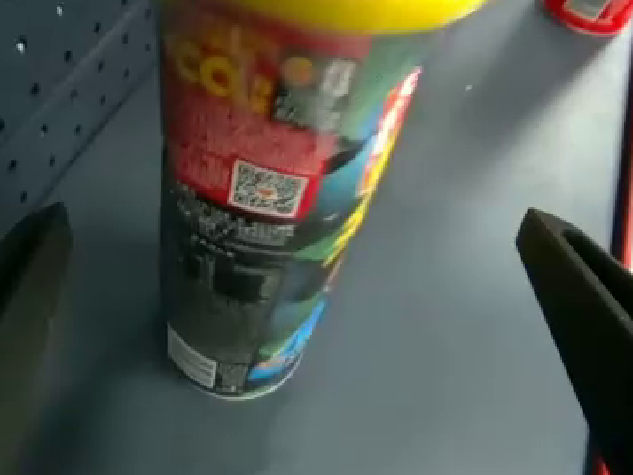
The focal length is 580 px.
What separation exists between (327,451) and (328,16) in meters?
0.204

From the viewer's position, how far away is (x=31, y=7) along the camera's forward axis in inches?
9.25

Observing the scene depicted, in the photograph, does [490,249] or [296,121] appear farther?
[490,249]

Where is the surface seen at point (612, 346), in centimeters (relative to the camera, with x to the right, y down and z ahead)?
(4.9, 1.8, 10.3)

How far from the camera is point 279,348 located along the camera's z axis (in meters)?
0.205

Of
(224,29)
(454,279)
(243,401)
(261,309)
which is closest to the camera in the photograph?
(224,29)

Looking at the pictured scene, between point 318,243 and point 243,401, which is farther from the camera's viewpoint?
point 243,401

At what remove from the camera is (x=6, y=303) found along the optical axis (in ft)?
0.303

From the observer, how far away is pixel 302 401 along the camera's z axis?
26.0 centimetres

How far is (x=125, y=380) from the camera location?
9.83 inches

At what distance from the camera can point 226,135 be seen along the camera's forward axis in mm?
116

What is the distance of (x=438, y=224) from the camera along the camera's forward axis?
330 millimetres

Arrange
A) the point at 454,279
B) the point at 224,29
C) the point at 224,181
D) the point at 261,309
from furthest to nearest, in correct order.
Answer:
1. the point at 454,279
2. the point at 261,309
3. the point at 224,181
4. the point at 224,29

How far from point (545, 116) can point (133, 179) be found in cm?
26.6

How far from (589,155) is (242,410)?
27.1 centimetres

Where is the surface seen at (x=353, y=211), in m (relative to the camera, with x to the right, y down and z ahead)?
(0.009, -0.006, 0.147)

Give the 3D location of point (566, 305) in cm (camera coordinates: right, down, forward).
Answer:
(4.7, 1.3, 11.7)

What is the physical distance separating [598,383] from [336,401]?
0.168 m

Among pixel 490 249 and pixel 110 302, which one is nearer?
pixel 110 302

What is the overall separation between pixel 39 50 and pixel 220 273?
163 millimetres

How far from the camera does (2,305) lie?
0.092m

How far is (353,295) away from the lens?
295 mm

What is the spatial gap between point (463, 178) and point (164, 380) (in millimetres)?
208
